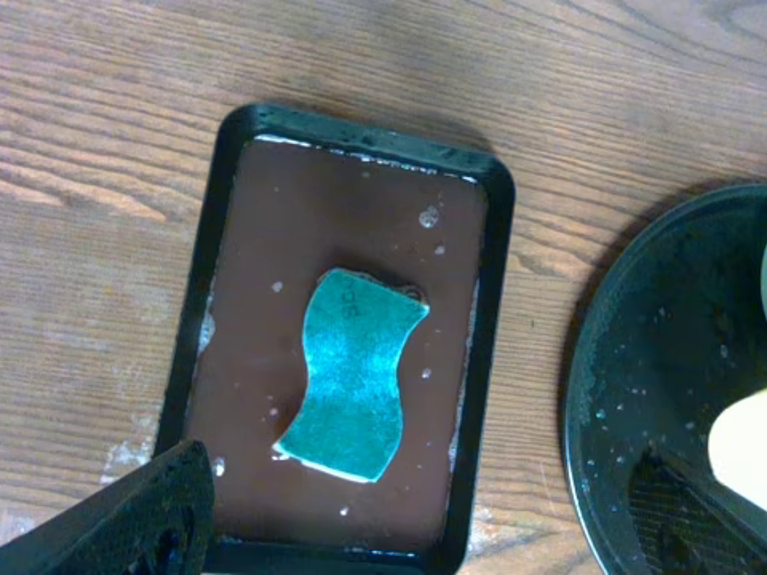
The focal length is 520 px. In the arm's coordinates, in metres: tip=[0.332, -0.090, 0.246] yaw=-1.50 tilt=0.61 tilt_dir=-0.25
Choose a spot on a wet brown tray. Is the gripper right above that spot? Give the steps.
Wet brown tray: pixel (253, 240)
Going straight down, the gripper lands at: (335, 386)
Error right in the image ≈ -0.055 m
Error up in the image ≈ 0.092 m
Image right, in the arm's axes = (cos(yaw), sin(yaw)) = (cos(-1.50), sin(-1.50)) = (0.071, -0.997)
Image up, in the arm's axes = (-sin(yaw), cos(yaw)) = (0.997, 0.071)
Move = error right × image right + error up × image up = -0.055 × (0.071, -0.997) + 0.092 × (0.997, 0.071) = (0.088, 0.061) m
Target = tip + move = (0.332, -0.090) + (0.088, 0.061) = (0.420, -0.029) m
Length of the move = √(0.088² + 0.061²) = 0.107 m
Lined up (within 0.02 m)? 0.107 ≥ 0.02, so no
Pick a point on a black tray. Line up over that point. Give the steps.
Black tray: pixel (628, 368)
Going straight down, the gripper lands at: (335, 386)
Error right in the image ≈ 0.214 m
Error up in the image ≈ 0.011 m
Image right, in the arm's axes = (cos(yaw), sin(yaw)) = (cos(-1.50), sin(-1.50)) = (0.071, -0.997)
Image up, in the arm's axes = (-sin(yaw), cos(yaw)) = (0.997, 0.071)
Move = error right × image right + error up × image up = 0.214 × (0.071, -0.997) + 0.011 × (0.997, 0.071) = (0.026, -0.213) m
Target = tip + move = (0.332, -0.090) + (0.026, -0.213) = (0.358, -0.303) m
Length of the move = √(0.026² + (-0.213)²) = 0.215 m
Already lined up (within 0.02 m)? 0.215 ≥ 0.02, so no
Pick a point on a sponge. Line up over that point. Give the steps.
Sponge: pixel (352, 372)
Going straight down, the gripper lands at: (335, 386)
Error right in the image ≈ 0.011 m
Error up in the image ≈ 0.008 m
Image right, in the arm's axes = (cos(yaw), sin(yaw)) = (cos(-1.50), sin(-1.50)) = (0.071, -0.997)
Image up, in the arm's axes = (-sin(yaw), cos(yaw)) = (0.997, 0.071)
Move = error right × image right + error up × image up = 0.011 × (0.071, -0.997) + 0.008 × (0.997, 0.071) = (0.009, -0.010) m
Target = tip + move = (0.332, -0.090) + (0.009, -0.010) = (0.341, -0.100) m
Length of the move = √(0.009² + (-0.010)²) = 0.013 m
Already lined up (within 0.02 m)? 0.013 < 0.02, so yes
